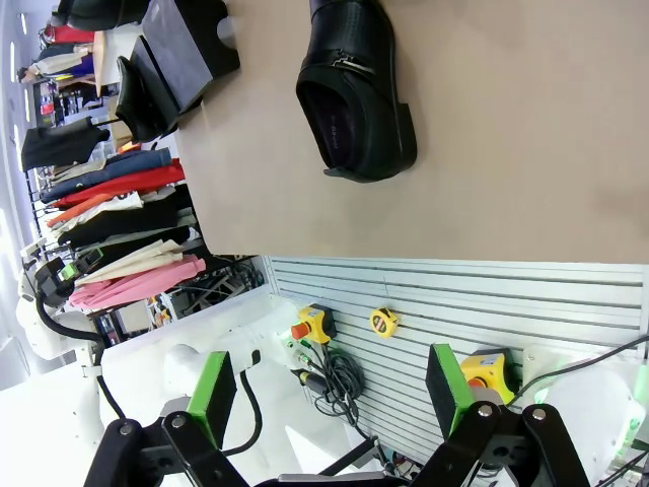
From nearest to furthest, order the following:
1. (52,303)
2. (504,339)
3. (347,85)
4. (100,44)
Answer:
(347,85)
(504,339)
(52,303)
(100,44)

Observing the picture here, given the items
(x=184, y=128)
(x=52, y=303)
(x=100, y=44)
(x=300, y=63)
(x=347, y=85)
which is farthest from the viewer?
(x=100, y=44)

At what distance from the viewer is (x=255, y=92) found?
0.61m

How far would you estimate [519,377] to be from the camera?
516 millimetres

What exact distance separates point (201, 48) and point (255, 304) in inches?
69.72

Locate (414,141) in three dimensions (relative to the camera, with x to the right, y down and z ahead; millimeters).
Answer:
(96, -120, 382)

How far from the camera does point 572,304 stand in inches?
16.50

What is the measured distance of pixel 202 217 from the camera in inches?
41.00

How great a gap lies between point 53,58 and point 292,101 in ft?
14.81

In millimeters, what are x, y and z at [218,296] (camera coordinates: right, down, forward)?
(-1157, 488, 3809)

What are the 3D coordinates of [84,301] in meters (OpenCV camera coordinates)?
(-1.262, 0.264, 1.619)

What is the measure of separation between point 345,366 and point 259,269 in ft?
7.85

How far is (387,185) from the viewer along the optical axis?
1.448 feet

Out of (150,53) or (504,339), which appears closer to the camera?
(504,339)

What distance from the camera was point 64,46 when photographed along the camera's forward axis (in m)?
3.02

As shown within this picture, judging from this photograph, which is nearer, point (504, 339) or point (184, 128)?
point (504, 339)

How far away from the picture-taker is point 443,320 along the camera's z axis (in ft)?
2.06

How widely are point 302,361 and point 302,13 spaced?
848 millimetres

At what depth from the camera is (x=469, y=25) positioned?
28.3 cm

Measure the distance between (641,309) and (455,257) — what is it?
0.872ft

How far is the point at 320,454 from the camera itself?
3.418 feet

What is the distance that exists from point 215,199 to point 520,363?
781mm

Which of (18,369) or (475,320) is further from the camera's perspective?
(18,369)
